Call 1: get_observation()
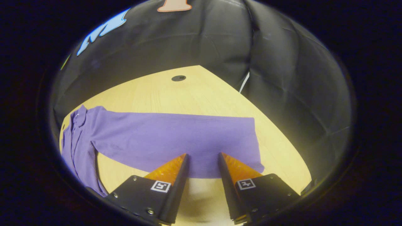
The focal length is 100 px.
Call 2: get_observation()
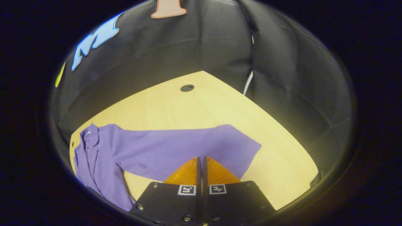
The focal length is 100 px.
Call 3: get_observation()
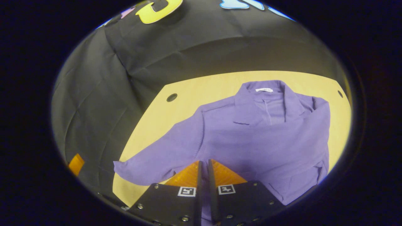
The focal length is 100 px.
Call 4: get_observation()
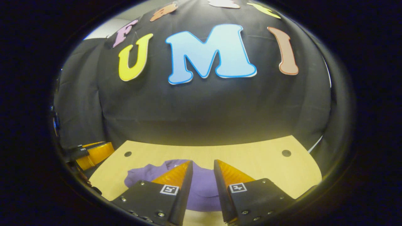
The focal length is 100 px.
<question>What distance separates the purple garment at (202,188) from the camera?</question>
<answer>0.242 m.</answer>
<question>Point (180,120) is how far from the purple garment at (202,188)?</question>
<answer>0.335 m.</answer>
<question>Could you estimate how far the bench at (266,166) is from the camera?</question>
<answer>0.289 m.</answer>
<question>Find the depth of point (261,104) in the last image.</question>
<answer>0.382 m.</answer>
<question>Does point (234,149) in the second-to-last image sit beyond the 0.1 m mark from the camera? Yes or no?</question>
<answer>Yes.</answer>
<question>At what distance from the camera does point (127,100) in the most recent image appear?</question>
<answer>0.455 m.</answer>
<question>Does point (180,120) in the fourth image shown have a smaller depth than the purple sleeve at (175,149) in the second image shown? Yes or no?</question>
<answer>No.</answer>
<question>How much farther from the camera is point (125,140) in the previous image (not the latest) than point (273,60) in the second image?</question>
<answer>0.316 m.</answer>
